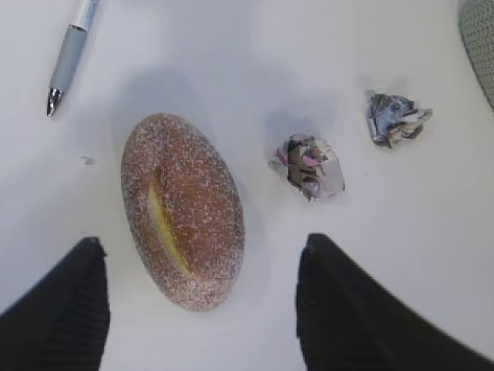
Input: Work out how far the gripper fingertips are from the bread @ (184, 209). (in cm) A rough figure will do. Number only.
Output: 14
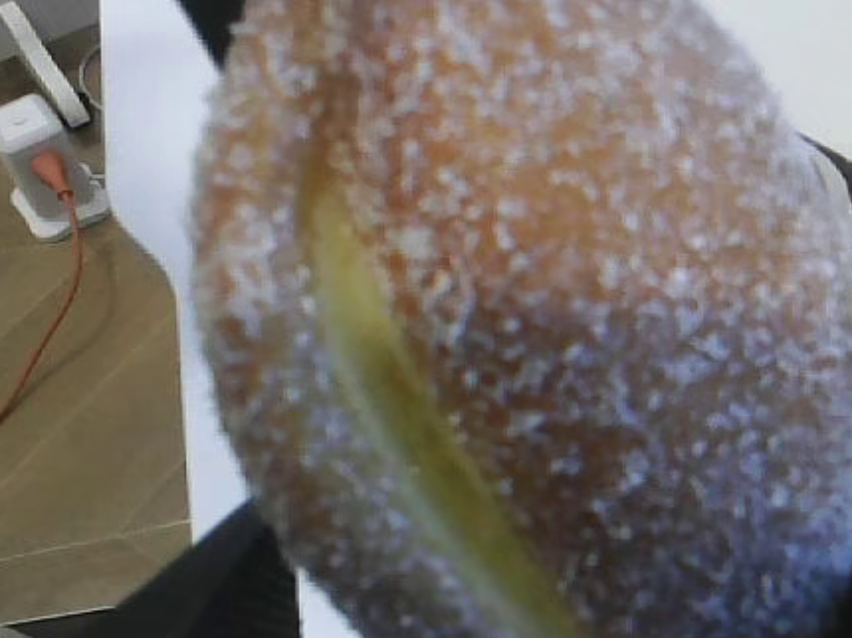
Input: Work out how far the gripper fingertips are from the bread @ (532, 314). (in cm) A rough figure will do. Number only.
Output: 5
